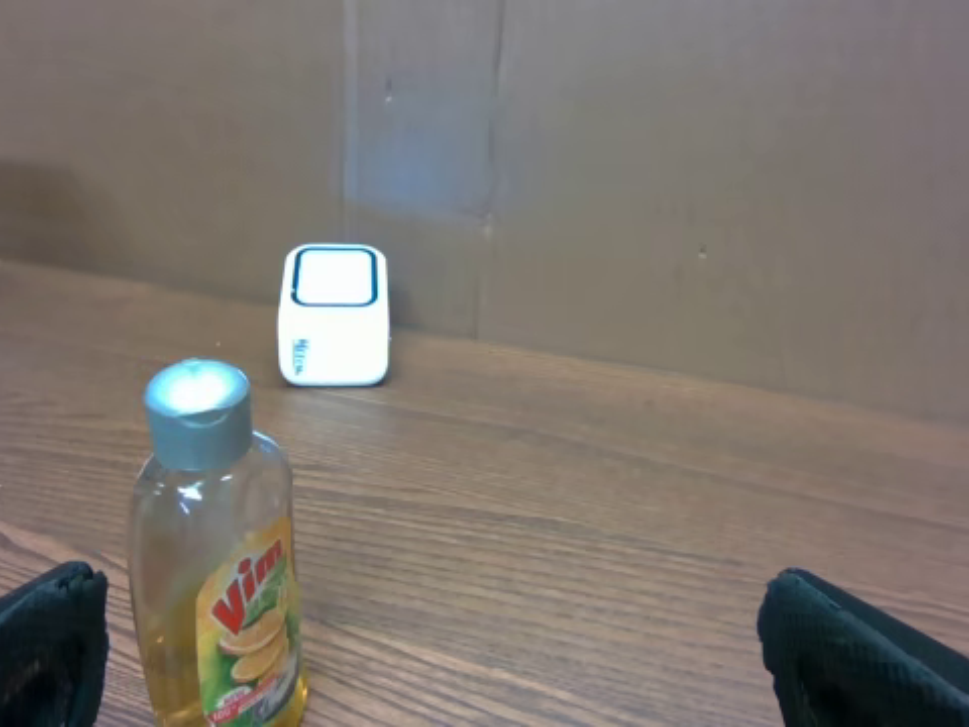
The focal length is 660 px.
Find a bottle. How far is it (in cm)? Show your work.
Location: (210, 548)
Edges: (129, 550), (290, 538)
Span in pixels = √((290 − 129)² + (550 − 538)²) = 161 px
Actual span ≈ 5.3 cm
Depth = focal length × actual span / span in pixels = 660 × 5.3 / 161 = 21.7 cm
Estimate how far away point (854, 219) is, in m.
0.52
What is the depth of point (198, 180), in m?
0.69
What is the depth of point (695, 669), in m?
0.31
